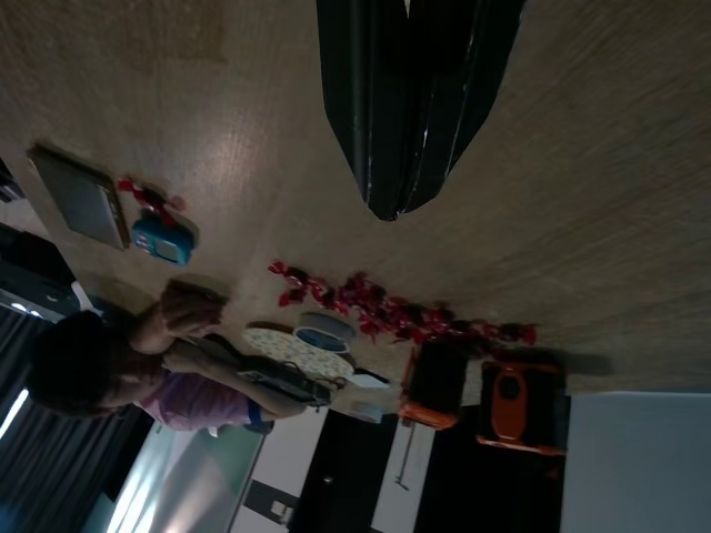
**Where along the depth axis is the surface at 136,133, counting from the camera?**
32.4 cm.

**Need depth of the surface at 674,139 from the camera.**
19.7 cm.

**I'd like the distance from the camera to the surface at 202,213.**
40.4 cm.

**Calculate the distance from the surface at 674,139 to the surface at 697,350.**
24.3 cm.

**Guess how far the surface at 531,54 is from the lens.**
18.4 cm.

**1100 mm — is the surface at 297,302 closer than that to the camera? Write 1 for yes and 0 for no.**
1

